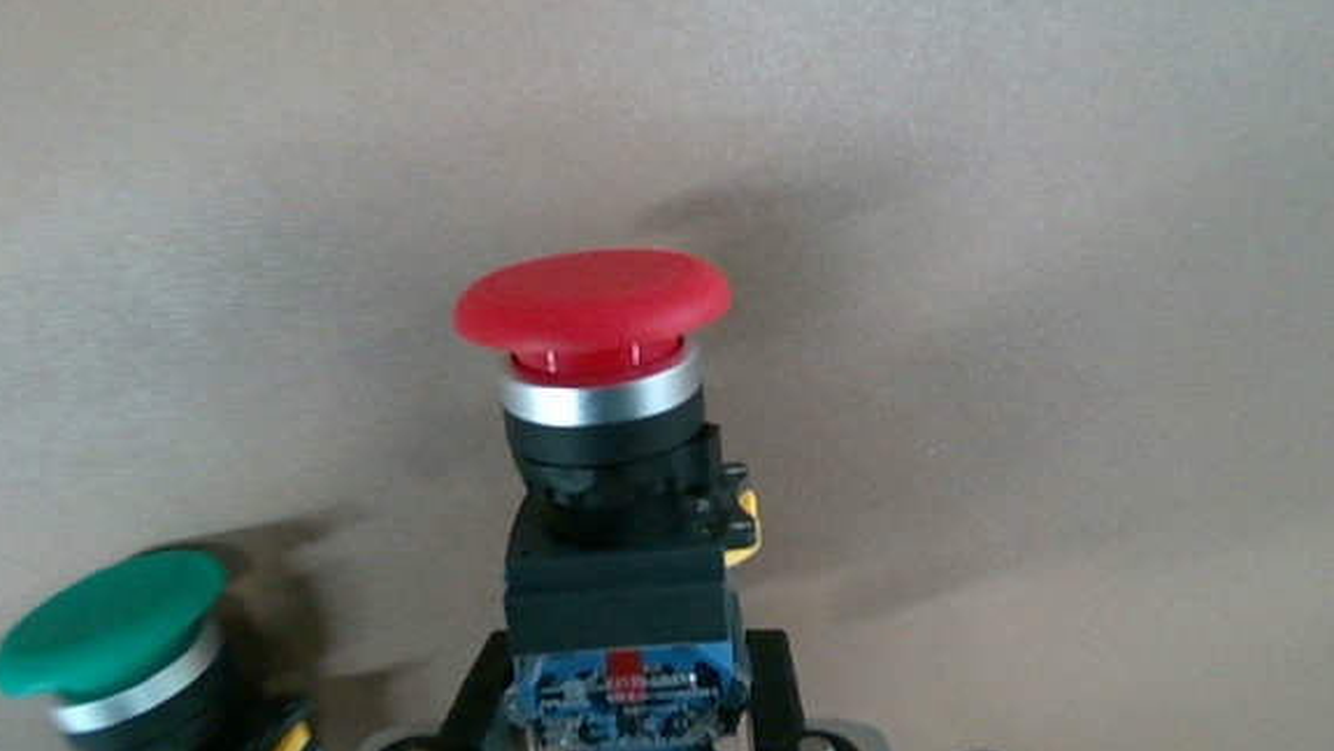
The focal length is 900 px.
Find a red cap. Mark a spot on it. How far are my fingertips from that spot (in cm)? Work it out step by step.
Where the fingertips would meet: pixel (636, 677), depth: about 16.4 cm
Red cap: pixel (591, 303), depth: about 12.8 cm
Ahead = object depth - fingertip depth = 12.8 - 16.4 = -3.6 cm
Right of the fingertips: about -0.4 cm
Down from the fingertips: about -6.6 cm
Distance = sqrt(ahead^2 + right^2 + down^2) = sqrt((-3.6)^2 + (-0.4)^2 + (-6.6)^2) = 7.5 cm
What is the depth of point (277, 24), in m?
0.156
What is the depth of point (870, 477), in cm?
17.7
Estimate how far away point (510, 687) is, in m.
0.139
